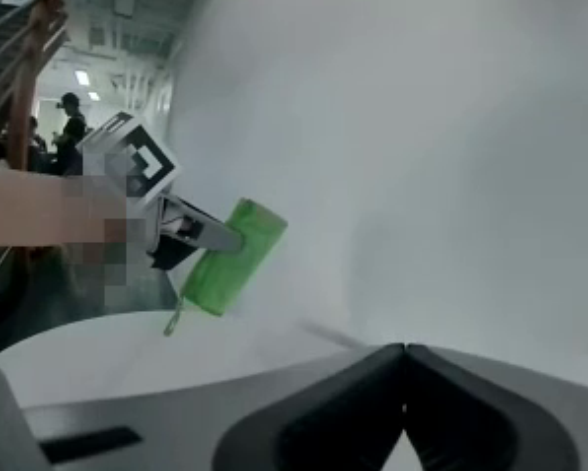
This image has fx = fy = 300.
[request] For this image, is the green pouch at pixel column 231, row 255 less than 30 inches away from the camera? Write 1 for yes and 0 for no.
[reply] 1
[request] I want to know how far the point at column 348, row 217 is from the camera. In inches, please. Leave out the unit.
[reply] 20.6
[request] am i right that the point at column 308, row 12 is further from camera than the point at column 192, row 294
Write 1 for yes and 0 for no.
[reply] 1
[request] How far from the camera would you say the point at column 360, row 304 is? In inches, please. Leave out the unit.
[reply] 20.0
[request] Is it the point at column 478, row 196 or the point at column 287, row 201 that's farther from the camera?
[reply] point at column 287, row 201
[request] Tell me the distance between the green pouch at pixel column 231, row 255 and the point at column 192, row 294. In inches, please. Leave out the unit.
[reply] 2.6
